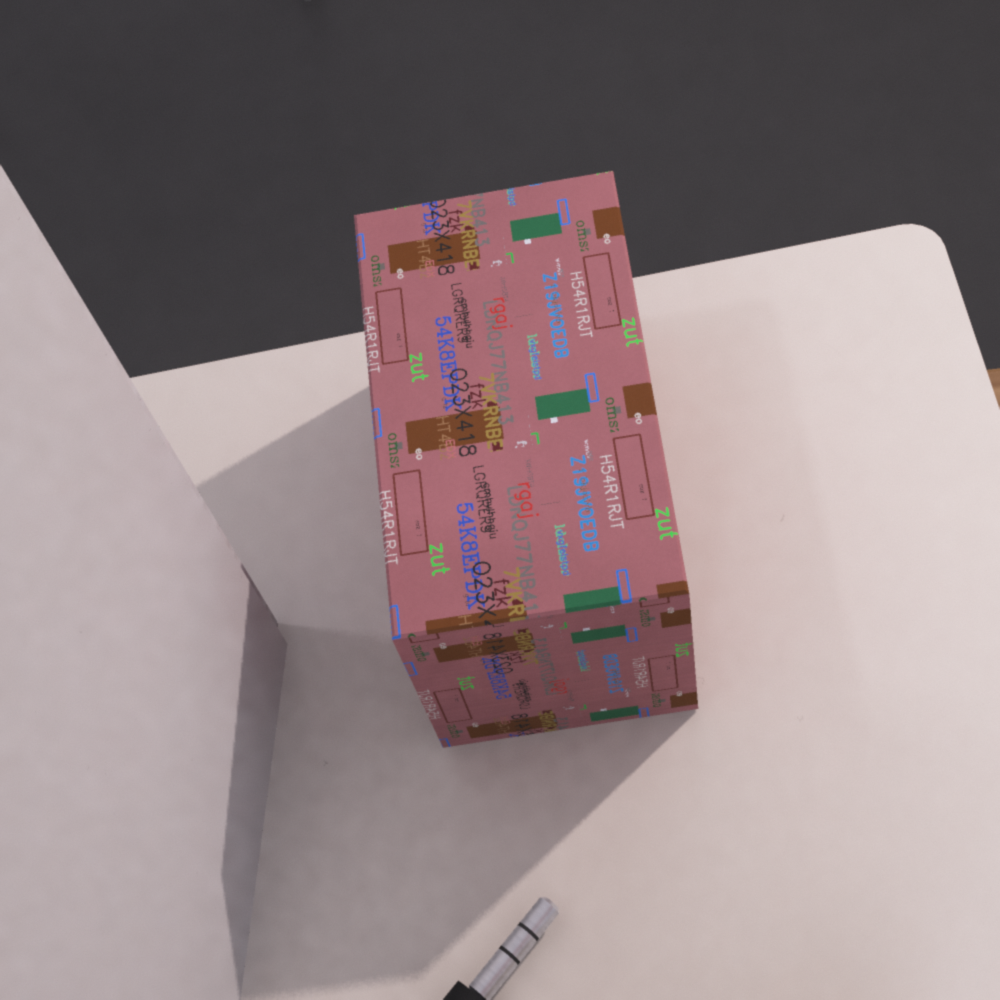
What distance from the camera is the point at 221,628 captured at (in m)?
0.433

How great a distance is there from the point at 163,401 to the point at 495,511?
0.161 m

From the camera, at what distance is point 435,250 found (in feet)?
1.493

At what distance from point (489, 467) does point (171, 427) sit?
0.483 ft

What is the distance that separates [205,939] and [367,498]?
0.473 ft

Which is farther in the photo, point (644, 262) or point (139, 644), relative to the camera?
point (644, 262)

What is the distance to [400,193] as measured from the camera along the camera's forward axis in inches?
66.99

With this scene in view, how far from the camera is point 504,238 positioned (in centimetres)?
45.4

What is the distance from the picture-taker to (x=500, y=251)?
45.2cm

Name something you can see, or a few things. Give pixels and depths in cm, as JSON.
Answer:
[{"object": "plug", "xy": [508, 954], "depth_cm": 43.7}]

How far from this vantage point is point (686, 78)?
1722 millimetres

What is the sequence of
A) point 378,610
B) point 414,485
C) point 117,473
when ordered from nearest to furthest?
1. point 117,473
2. point 414,485
3. point 378,610

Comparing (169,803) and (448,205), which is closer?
(169,803)

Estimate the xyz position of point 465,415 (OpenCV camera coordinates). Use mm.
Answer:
(-9, -21, 431)

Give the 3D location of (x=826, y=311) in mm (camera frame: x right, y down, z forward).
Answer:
(98, -56, 522)

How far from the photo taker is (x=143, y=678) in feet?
1.239

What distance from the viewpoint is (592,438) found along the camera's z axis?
423 millimetres

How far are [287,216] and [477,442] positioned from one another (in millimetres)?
1322
